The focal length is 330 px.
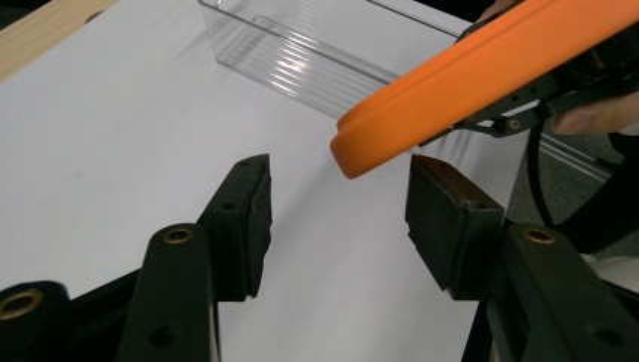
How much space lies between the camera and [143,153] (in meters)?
0.307

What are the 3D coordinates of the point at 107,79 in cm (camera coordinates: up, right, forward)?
(10.8, -22.4, 34.3)

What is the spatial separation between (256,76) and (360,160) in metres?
0.316

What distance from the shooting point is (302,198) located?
30.1cm

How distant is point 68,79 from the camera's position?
338 mm

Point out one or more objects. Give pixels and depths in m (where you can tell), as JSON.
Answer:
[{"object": "clear tray", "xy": [302, 58]}, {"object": "orange handle", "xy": [466, 74], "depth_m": 0.070}]

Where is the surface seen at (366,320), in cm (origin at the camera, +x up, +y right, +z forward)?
(-10.9, 3.7, 25.7)

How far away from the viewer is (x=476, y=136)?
1.152ft

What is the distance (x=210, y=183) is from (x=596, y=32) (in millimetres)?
283

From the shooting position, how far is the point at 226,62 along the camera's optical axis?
36.6 cm

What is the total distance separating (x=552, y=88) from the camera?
16.7cm

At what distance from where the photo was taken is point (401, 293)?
269 mm

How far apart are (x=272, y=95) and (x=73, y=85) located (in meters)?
0.205

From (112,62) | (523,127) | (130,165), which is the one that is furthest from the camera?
(112,62)

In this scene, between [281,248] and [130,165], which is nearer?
[281,248]

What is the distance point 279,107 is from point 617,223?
461 millimetres

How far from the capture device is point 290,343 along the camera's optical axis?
0.245 metres

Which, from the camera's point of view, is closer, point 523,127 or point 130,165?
point 523,127
